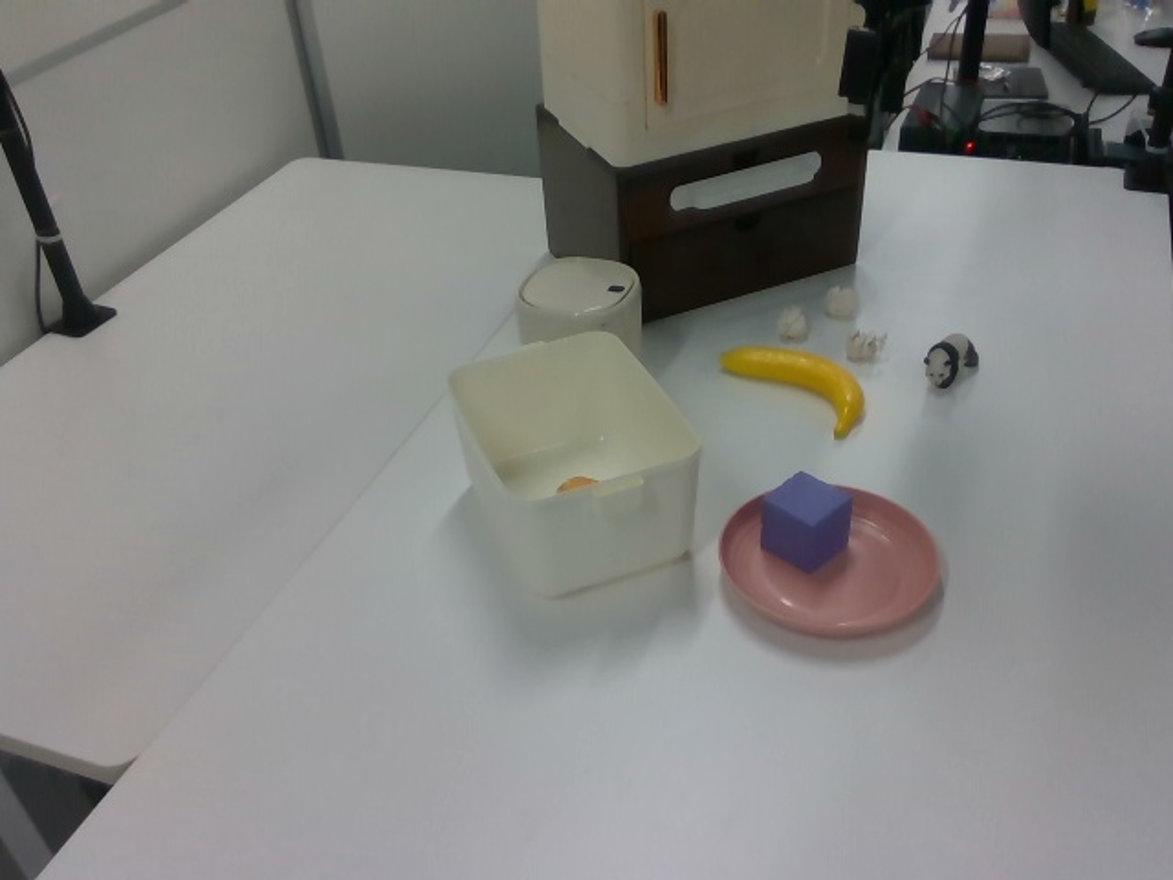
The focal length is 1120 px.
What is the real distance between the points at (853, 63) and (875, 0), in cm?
5.6
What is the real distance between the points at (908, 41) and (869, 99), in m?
0.078
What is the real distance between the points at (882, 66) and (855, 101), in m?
0.038
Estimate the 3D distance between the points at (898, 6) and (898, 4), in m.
0.002
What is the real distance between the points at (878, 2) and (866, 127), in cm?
10.8
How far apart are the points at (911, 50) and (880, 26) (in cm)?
7.7
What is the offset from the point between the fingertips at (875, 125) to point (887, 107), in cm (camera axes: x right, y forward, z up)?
2.0, 2.9, 2.6
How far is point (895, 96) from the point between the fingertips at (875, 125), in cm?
4.7
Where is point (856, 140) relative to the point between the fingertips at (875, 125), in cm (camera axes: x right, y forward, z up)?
-2.6, -3.5, -2.3
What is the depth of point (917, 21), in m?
1.057
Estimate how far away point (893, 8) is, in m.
0.977
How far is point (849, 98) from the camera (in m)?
1.001
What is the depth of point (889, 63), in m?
1.004
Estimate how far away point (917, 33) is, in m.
1.069
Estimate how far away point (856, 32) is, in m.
0.974
